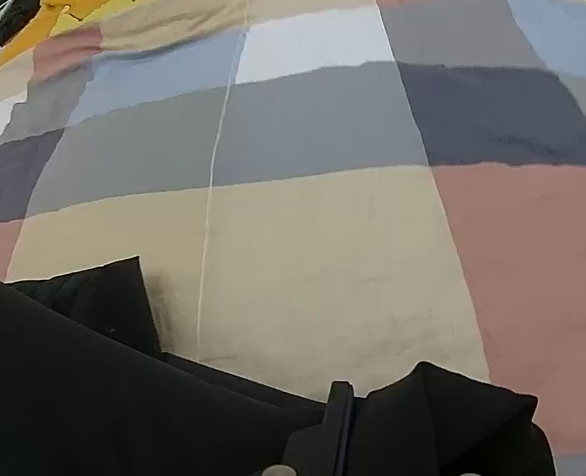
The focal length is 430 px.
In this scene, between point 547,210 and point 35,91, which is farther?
point 35,91

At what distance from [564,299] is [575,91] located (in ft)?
0.871

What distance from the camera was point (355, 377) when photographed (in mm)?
256

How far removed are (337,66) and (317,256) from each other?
250 millimetres

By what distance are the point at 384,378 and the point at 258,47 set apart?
441 mm

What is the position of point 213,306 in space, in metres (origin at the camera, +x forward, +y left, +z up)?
(0.309, 0.059, -0.049)

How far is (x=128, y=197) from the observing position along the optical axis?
0.406m

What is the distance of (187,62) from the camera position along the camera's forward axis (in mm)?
545

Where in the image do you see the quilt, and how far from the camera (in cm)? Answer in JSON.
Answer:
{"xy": [522, 246], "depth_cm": 28.1}

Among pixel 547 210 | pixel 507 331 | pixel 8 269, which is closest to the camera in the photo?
pixel 507 331

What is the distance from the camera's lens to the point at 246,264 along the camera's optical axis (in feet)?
1.064

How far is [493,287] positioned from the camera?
0.269 metres

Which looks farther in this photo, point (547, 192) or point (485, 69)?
point (485, 69)

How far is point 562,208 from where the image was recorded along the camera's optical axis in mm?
293

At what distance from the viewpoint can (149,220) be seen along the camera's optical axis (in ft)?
1.241

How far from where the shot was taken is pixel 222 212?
0.361m

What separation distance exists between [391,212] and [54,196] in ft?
1.245

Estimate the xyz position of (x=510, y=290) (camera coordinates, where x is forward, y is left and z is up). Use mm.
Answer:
(264, -147, -34)
